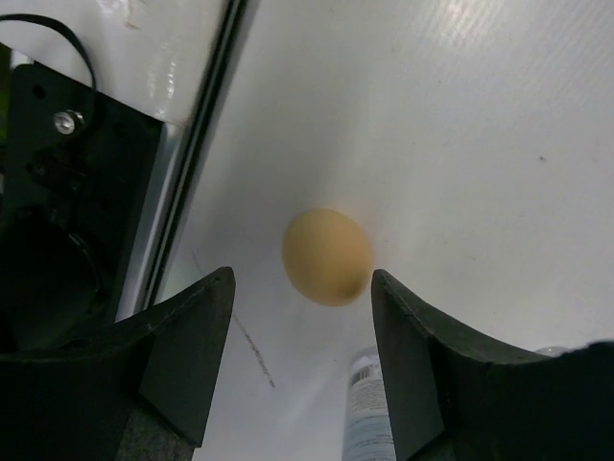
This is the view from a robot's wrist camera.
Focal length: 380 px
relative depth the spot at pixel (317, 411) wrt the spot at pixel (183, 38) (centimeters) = 8.2
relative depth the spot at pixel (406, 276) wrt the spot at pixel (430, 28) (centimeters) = 4.5
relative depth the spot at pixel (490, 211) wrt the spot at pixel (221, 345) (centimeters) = 4.0
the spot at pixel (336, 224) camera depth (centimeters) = 18.2
